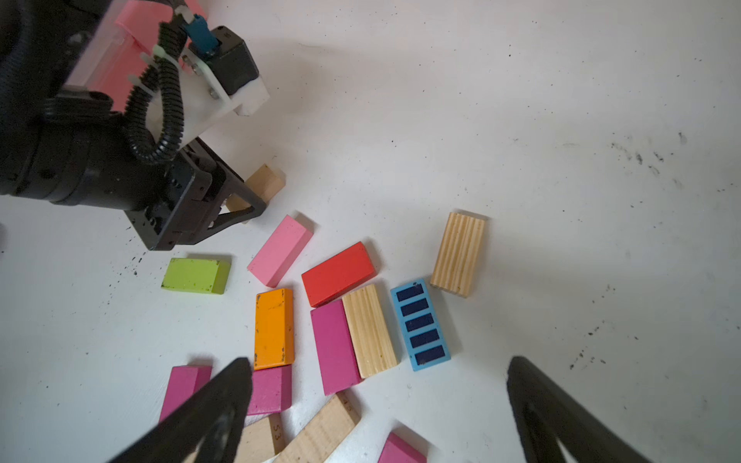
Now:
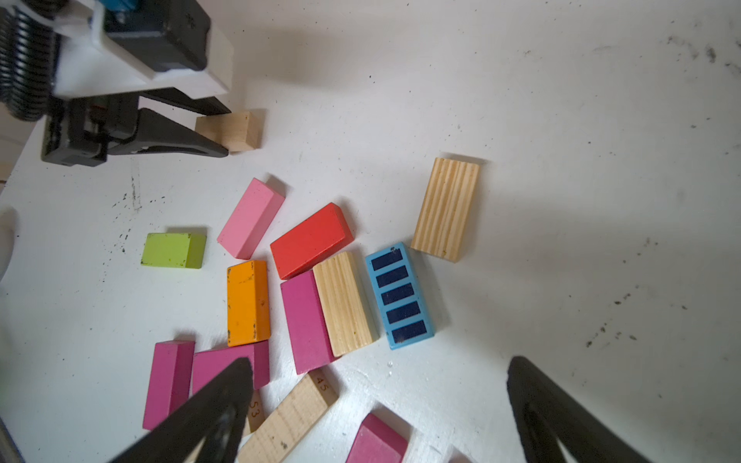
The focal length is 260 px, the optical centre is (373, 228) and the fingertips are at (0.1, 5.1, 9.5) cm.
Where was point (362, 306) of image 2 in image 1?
[388, 332]
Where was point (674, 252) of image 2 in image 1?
[627, 296]
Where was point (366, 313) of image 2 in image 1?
[391, 338]
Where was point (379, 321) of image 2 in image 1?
[403, 346]
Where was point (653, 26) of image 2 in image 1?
[600, 134]
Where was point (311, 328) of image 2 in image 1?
[340, 352]
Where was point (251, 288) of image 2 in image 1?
[281, 313]
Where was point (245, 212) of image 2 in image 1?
[277, 244]
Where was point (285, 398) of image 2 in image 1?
[312, 419]
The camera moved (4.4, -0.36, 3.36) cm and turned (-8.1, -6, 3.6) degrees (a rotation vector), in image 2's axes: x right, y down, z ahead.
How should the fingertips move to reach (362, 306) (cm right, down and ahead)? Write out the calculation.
Same point in image 1: (388, 332)
Lens distortion: small
Without the rotation = (388, 332) rotated by (8.1, 6, -3.6) degrees = (420, 290)
Parallax in x = 420 − 362 = 58 px
Pixels from centre = 420 − 373 = 47 px
Depth = (focal length × move right − pixels from centre × move ahead) ÷ parallax = (260 × 4.4 − 47 × 3.36) ÷ 58 = (1144 − 157.92) ÷ 58 = 986.08 ÷ 58 = 17.0 cm
Right of the camera ≈ -0.7 cm
Down from the camera ≈ 4.8 cm
From the fingertips = (right, down, depth) − fingertips = (-0.7, 4.8, 17.0) − (0.1, 5.1, 9.5) = (-0.8, -0.3, 7.5) cm
Would the fingertips close on that exact spot? no
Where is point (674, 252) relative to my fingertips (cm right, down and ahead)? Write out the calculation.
Same point in image 1: (627, 296)
Lens distortion: small
Without the rotation = (627, 296) rotated by (8.1, 6, -3.6) degrees = (682, 245)
Parallax in x = 682 − 674 = 8 px, too small to triangulate
Depth by eye ≈ 13.9 cm
Right of the camera = (x − centre x) × depth ÷ focal length = (674 − 373) × 13.9 ÷ 260 = 16.1 cm
Down from the camera = (y − centre y) × depth ÷ focal length = (252 − 228) × 13.9 ÷ 260 = 1.3 cm
From the fingertips = (right, down, depth) − fingertips = (16.1, 1.3, 13.9) − (0.1, 5.1, 9.5) = (16.0, -3.8, 4.4) cm
Would the fingertips close on that exact spot? no
